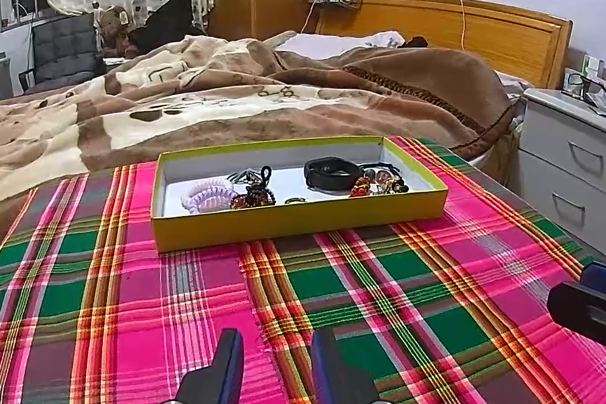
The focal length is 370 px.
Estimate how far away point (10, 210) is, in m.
0.429
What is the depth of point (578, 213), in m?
0.722
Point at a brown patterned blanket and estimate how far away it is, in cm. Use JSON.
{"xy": [195, 92], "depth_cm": 106.2}
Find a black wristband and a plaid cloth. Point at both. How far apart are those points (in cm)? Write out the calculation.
Black wristband: at (330, 174), depth: about 38.7 cm
Plaid cloth: at (83, 328), depth: about 23.2 cm
Difference in the image plane: about 23.2 cm
Depth difference = 38.7 - 23.2 = 15.5 cm
Straight-line distance = sqrt(difference in the image plane^2 + depth difference^2) = sqrt(23.2^2 + 15.5^2) = 27.9 cm
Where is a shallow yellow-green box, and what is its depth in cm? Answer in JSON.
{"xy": [178, 229], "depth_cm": 29.8}
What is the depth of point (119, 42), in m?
2.031
